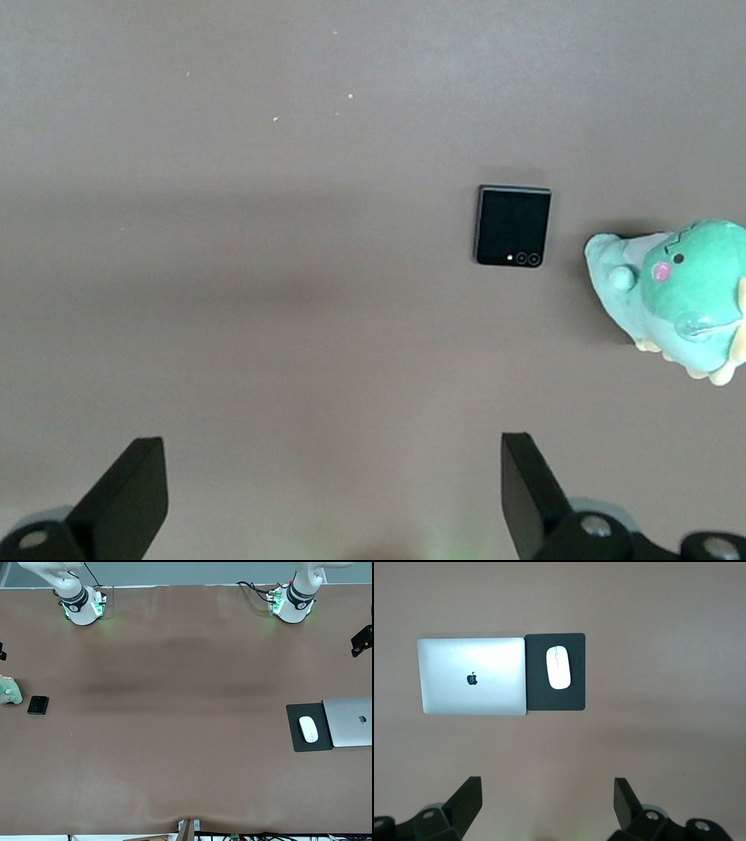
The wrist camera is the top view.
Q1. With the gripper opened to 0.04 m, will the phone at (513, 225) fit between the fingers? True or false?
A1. false

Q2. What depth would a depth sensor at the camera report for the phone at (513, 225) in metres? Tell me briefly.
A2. Close to 0.594 m.

